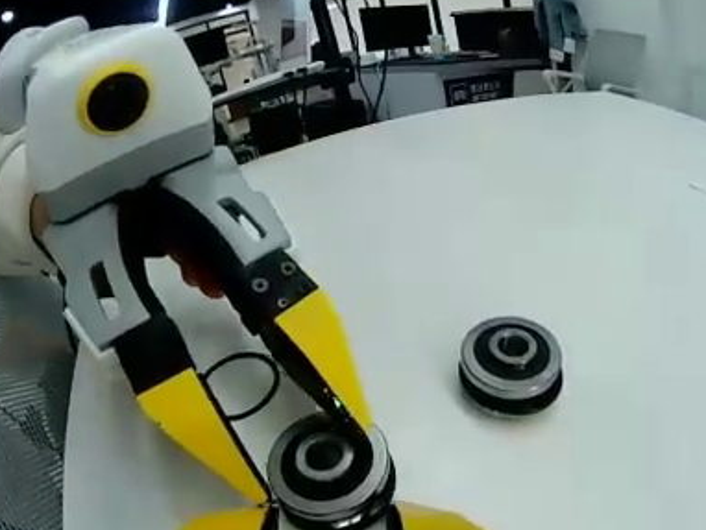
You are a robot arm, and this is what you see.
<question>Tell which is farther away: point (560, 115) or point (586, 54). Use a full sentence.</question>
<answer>Between point (560, 115) and point (586, 54), the more distant from the lens is point (586, 54).</answer>
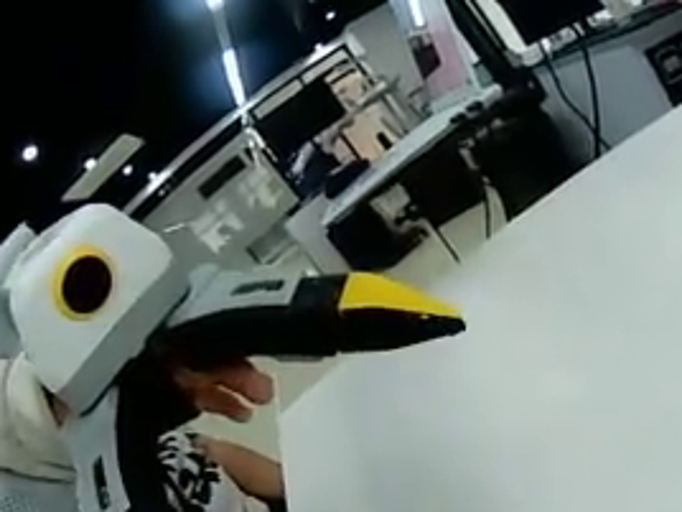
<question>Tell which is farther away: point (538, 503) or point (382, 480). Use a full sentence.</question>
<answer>Between point (538, 503) and point (382, 480), the more distant from the lens is point (382, 480).</answer>
